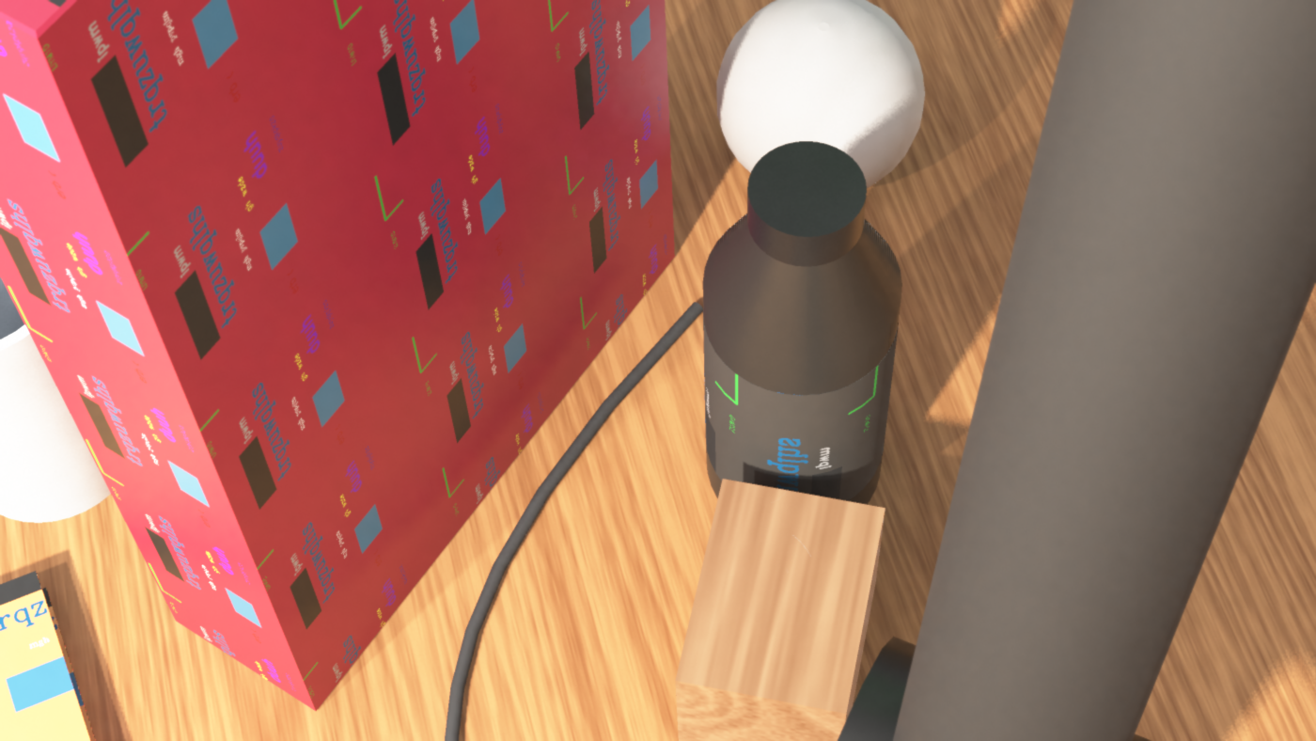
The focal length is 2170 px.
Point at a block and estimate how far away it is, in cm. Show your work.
Position in the image: (778, 617)
Endpoints: (692, 607), (864, 639)
Apparent size = √((864 − 692)² + (639 − 607)²) = 175 px
Physical size ≈ 4.7 cm
Depth = focal length × physical size / apparent size = 2170 × 4.7 / 175 = 58.3 cm
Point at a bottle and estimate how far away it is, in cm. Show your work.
Position in the image: (800, 331)
Endpoints: (703, 316), (898, 325)
Apparent size = √((898 − 703)² + (325 − 316)²) = 195 px
Physical size ≈ 5.2 cm
Depth = focal length × physical size / apparent size = 2170 × 5.2 / 195 = 57.9 cm
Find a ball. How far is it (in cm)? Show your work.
Position in the image: (822, 84)
Endpoints: (719, 74), (923, 102)
Apparent size = √((923 − 719)² + (102 − 74)²) = 206 px
Physical size ≈ 6.5 cm
Depth = focal length × physical size / apparent size = 2170 × 6.5 / 206 = 68.5 cm
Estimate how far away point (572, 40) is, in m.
0.562
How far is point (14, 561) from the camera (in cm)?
65.6
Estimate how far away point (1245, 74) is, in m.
0.274
